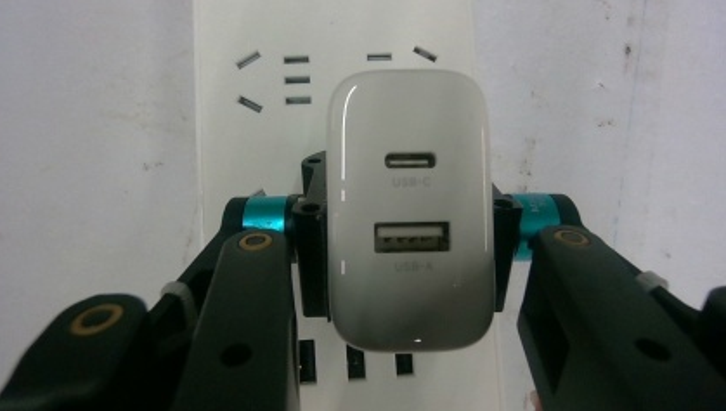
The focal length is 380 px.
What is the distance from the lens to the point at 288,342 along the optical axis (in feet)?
0.17

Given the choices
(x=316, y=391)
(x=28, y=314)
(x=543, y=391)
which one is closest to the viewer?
(x=543, y=391)

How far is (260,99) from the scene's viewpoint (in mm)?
111

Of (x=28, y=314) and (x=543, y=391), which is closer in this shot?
(x=543, y=391)

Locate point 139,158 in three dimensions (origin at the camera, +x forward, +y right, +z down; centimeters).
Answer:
(13.7, -8.2, -1.7)

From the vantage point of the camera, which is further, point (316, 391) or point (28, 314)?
point (28, 314)

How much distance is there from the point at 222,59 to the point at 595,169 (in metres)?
0.14

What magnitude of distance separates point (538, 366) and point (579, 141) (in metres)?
0.11

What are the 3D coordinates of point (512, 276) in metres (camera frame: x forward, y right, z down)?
(0.137, 0.054, 0.026)

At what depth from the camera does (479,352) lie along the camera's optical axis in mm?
110

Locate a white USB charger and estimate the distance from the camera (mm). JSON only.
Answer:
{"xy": [413, 205], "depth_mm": 76}

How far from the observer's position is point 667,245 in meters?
0.15

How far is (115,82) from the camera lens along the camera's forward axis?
13.8 cm

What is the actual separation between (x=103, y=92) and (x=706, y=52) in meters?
0.24

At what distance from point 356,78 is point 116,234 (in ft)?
0.36

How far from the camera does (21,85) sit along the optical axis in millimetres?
136

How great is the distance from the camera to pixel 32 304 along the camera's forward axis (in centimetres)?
13.1

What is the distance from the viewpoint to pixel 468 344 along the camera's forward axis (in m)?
0.08
